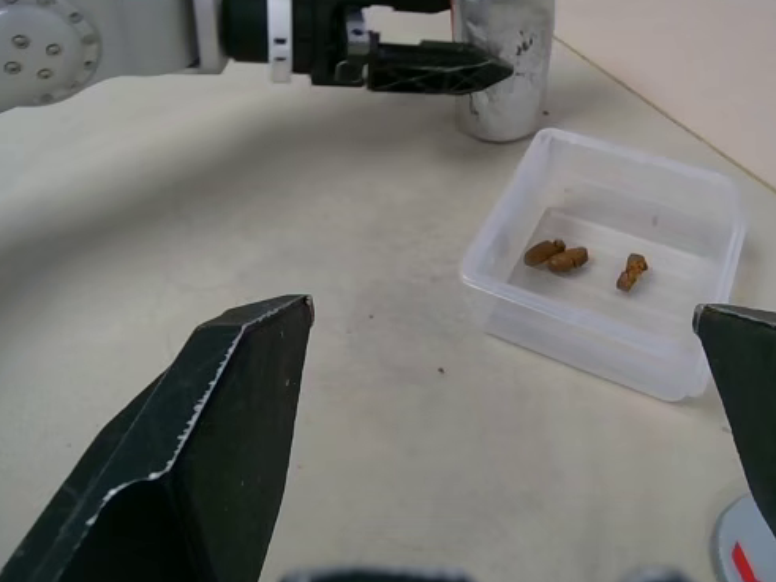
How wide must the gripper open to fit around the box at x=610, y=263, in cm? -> ~11.5cm
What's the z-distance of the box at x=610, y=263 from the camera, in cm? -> ~30.7cm
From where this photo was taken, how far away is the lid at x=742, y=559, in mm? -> ~220mm
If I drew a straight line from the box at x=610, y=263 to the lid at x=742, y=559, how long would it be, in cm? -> ~13.8cm
